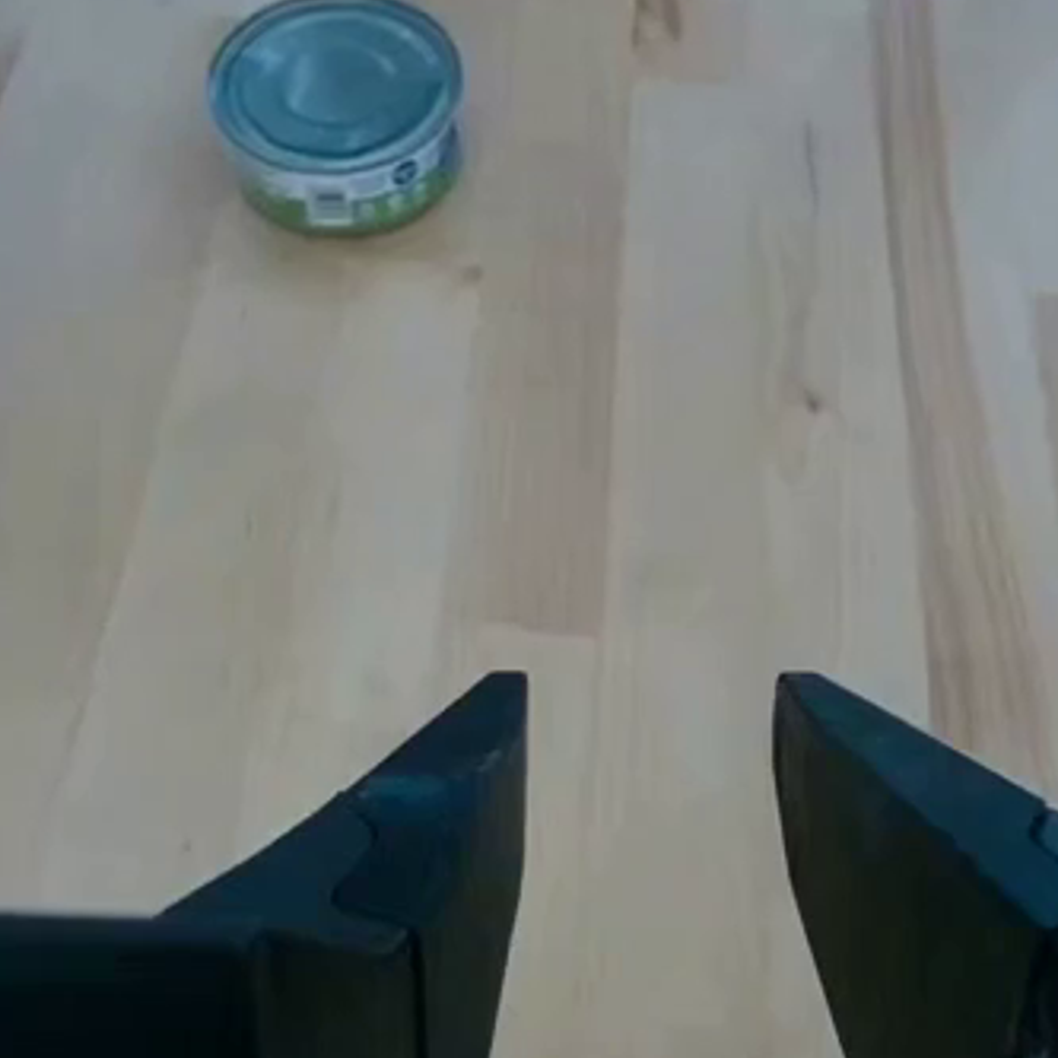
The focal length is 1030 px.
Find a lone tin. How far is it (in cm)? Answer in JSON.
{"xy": [338, 106], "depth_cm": 33.5}
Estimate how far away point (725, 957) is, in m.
0.258
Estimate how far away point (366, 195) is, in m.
0.336
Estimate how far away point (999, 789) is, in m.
0.077
